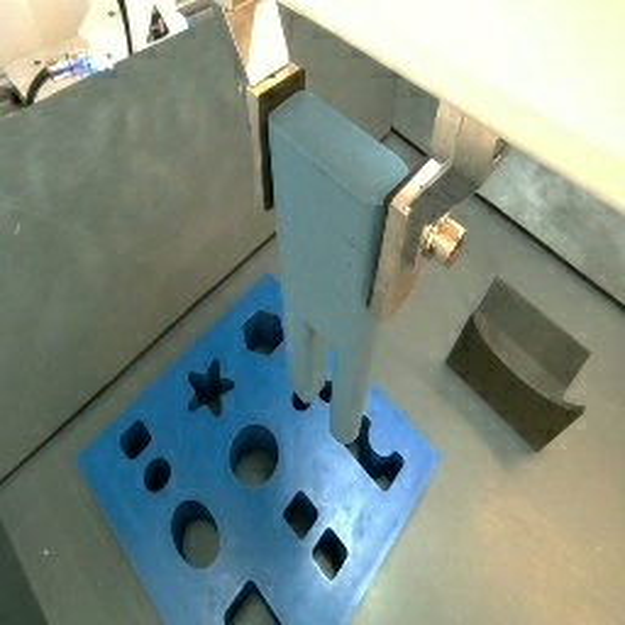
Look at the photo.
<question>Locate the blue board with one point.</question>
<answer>(x=174, y=467)</answer>
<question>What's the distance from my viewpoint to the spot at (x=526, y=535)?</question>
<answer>364 mm</answer>
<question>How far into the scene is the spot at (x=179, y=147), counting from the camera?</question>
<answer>429 mm</answer>
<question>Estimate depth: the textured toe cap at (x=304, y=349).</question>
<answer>I can't see the textured toe cap here.</answer>
